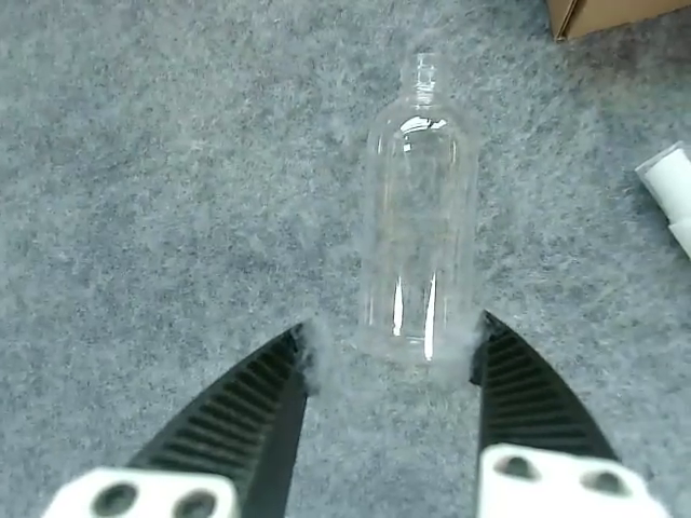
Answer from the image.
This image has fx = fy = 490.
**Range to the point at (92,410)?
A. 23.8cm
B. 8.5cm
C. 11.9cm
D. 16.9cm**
A

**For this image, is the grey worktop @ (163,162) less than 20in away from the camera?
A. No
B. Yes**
B

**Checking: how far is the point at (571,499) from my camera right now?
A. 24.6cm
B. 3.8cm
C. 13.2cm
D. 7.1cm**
D

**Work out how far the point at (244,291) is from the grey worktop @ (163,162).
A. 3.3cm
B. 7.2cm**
B

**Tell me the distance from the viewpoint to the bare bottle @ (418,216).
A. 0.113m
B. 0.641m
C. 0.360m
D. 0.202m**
D

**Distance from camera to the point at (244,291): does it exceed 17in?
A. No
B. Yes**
A

